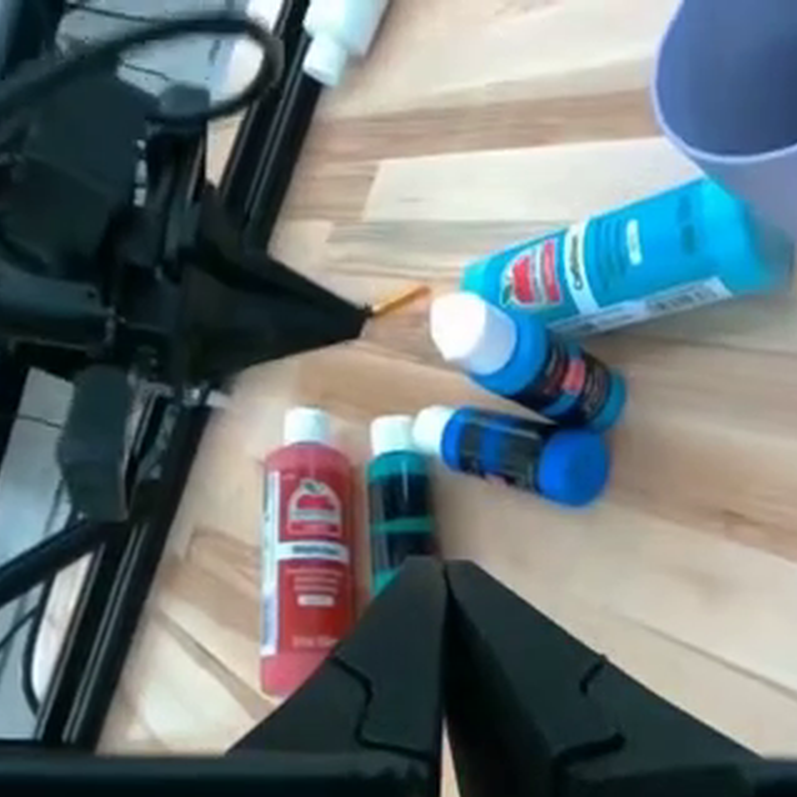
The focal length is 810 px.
Prompt: Suppose wrapping paper unrolled sideways across the frame reached the white cap at pixel (x=473, y=326) first and the red bottle at pixel (x=306, y=573) second. Which edge, right or left, did it start at?
Response: Right.

Prompt: From the camera's perspective, is 'to the left of the white cap at pixel (x=473, y=326)' a wrong description of where the red bottle at pixel (x=306, y=573) is?
Response: No.

Prompt: If a printer prints this photo starting from its bottom edge, which of the red bottle at pixel (x=306, y=573) or the white cap at pixel (x=473, y=326) gets printed first?
Response: The red bottle.

Prompt: If pixels are streamed from the bottom row upward, does the white cap at pixel (x=473, y=326) arrive after the red bottle at pixel (x=306, y=573)?
Response: Yes.

